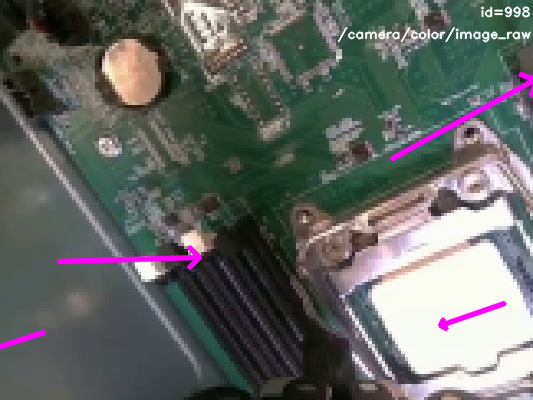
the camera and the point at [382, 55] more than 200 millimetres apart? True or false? false
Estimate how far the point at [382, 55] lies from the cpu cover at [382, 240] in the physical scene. Close to 54 millimetres.
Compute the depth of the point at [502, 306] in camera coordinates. The depth is 143 millimetres.
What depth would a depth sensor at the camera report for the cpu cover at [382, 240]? Somewhere near 145 millimetres.
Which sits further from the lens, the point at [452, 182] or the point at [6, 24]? The point at [6, 24], it's more distant.
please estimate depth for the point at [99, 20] The point at [99, 20] sits about 151 millimetres away.
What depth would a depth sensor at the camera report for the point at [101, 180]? About 170 millimetres.
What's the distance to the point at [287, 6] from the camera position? Roughly 136 millimetres.
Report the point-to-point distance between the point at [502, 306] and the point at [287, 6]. Close to 109 millimetres.
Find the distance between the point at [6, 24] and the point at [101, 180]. Estimated: 61 millimetres.
